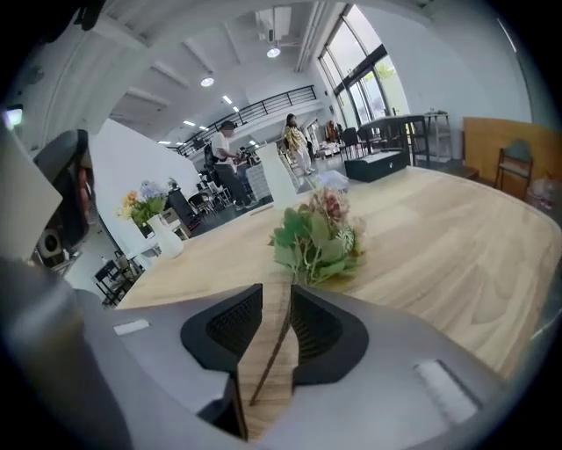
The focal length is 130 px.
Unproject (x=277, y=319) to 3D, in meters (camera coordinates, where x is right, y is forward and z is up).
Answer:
(-0.002, 0.152, -0.131)

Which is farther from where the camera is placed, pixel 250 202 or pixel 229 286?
pixel 250 202

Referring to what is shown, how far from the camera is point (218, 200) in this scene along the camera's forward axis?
334.2cm

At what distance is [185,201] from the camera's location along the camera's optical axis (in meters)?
2.85

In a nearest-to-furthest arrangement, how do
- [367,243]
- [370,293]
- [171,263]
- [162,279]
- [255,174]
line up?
1. [370,293]
2. [367,243]
3. [162,279]
4. [171,263]
5. [255,174]

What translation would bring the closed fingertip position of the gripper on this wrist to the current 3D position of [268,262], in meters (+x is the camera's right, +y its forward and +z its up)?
(-0.016, 0.165, -0.035)

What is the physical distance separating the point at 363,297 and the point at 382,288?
28 mm

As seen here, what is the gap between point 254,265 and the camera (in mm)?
279

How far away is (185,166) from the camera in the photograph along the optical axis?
4.09m

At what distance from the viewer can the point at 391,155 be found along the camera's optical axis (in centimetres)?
40.3

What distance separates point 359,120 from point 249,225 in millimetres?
5667

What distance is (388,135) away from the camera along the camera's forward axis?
4.817ft

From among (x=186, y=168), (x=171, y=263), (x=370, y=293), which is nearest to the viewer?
(x=370, y=293)

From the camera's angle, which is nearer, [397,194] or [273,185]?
[397,194]

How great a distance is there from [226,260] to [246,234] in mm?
125

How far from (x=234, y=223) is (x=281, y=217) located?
0.26m

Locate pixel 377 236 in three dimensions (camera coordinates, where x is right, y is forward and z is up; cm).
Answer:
(17.9, 21.0, -3.0)

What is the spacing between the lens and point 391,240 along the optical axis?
18.7cm

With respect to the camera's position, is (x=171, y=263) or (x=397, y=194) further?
(x=171, y=263)

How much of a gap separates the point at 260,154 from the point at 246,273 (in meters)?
0.39

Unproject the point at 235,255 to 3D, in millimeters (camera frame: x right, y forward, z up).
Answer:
(-119, 348, -95)

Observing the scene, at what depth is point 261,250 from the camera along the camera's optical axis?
12.68 inches

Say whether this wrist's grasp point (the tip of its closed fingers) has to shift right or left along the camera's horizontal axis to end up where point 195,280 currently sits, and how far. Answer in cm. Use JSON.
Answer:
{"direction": "left", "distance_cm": 21.8}

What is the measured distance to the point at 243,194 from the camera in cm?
241.3

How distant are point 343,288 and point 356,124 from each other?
234.63 inches

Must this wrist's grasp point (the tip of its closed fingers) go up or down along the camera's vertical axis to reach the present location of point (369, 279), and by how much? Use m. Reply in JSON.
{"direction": "down", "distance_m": 0.026}

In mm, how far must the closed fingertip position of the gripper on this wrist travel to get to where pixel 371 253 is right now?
174
